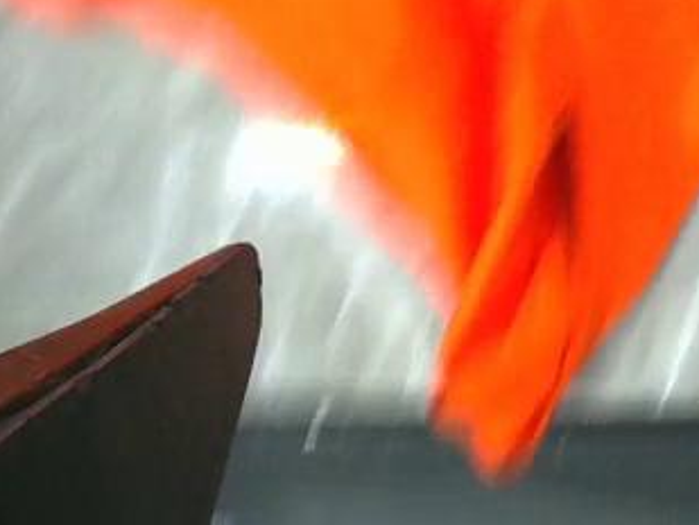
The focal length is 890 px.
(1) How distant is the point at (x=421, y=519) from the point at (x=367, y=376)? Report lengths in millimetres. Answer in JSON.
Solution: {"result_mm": 68}
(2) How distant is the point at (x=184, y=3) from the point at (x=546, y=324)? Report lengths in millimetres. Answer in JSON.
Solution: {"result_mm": 174}
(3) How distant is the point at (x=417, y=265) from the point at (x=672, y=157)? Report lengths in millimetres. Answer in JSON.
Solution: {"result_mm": 110}
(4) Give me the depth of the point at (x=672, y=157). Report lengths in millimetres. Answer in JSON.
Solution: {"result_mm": 264}
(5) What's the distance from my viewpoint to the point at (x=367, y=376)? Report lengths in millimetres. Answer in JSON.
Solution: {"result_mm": 369}
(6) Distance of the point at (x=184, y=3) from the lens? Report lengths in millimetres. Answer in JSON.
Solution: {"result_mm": 331}
